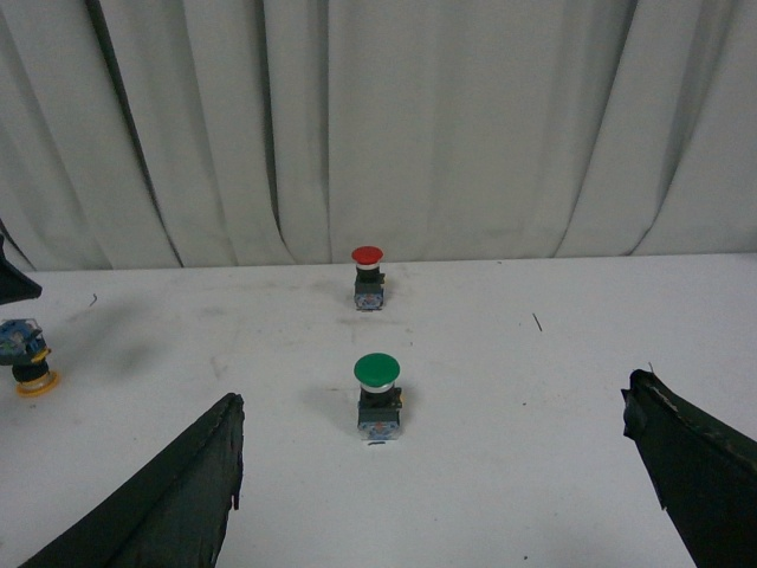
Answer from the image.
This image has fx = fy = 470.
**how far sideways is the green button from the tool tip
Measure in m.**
left 0.011 m

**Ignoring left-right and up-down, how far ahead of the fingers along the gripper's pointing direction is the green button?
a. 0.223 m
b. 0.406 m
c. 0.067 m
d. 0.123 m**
a.

